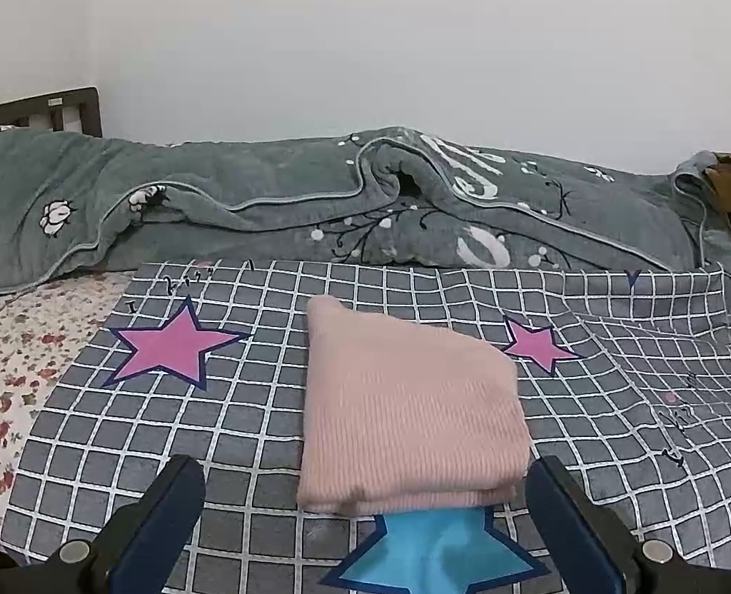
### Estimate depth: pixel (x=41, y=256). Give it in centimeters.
About 61.8cm.

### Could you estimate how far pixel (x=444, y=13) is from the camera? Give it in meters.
About 0.880m.

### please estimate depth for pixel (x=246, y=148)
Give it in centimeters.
About 82.1cm.

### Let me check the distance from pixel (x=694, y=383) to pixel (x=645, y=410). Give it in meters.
About 0.173m.

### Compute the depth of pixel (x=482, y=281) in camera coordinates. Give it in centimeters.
About 66.8cm.

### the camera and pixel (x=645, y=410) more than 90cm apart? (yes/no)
No.

